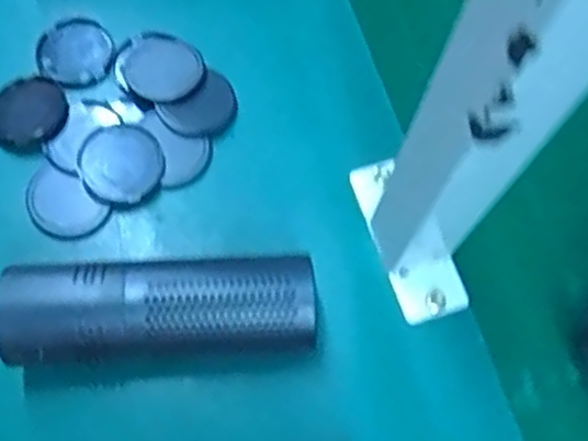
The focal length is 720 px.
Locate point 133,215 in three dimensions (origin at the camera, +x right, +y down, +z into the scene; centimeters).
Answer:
(-9.8, -0.3, 43.6)

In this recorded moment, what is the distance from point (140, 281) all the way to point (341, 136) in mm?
166

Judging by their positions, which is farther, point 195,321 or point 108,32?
point 108,32

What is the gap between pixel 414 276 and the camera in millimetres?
427

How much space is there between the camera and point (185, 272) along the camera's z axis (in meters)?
0.373

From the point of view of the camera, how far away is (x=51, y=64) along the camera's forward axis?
0.468 metres

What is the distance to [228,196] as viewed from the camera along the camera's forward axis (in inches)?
17.58

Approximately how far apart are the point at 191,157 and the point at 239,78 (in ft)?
0.217

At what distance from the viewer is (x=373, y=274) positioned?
1.412ft

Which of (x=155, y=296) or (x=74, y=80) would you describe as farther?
(x=74, y=80)

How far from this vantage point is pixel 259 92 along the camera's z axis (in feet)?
1.554

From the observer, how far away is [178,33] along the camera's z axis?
19.00 inches

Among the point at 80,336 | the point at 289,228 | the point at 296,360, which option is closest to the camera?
the point at 80,336

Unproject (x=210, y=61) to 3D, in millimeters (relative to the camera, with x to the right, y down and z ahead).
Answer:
(-55, -105, 472)

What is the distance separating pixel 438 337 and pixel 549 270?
0.099 metres

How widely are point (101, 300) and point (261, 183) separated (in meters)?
0.130

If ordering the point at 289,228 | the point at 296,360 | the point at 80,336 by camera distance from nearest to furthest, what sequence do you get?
the point at 80,336 → the point at 296,360 → the point at 289,228

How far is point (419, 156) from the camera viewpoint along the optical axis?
73.3cm

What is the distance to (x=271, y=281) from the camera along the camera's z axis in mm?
374

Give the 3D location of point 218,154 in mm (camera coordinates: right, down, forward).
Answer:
(-48, -42, 453)

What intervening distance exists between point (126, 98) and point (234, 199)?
3.85 inches

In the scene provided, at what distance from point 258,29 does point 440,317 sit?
23.1cm

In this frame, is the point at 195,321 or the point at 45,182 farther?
the point at 45,182
